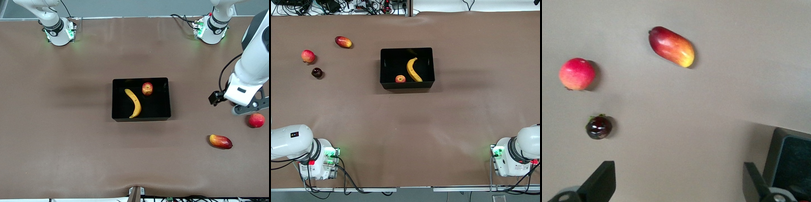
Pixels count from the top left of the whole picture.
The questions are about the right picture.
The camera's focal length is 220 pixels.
<question>lateral/vertical alignment correction for the mango at column 672, row 47
a) 35 millimeters to the right, 132 millimeters down
b) 35 millimeters to the left, 132 millimeters up
c) 35 millimeters to the right, 132 millimeters up
d) 35 millimeters to the left, 132 millimeters down</question>
<answer>b)</answer>
<question>please estimate depth for the small dark fruit at column 599, row 127
a) 533 millimeters
b) 1959 millimeters
c) 1022 millimeters
d) 278 millimeters</question>
<answer>a)</answer>
<question>How far forward of the tool tip is the mango at column 672, row 47, along the tool axis?
a) 90 millimeters
b) 334 millimeters
c) 173 millimeters</question>
<answer>b)</answer>
<question>How far does the small dark fruit at column 599, row 127 sit to either side of the jaws?
a) 221 millimeters to the left
b) 221 millimeters to the right</question>
<answer>a)</answer>
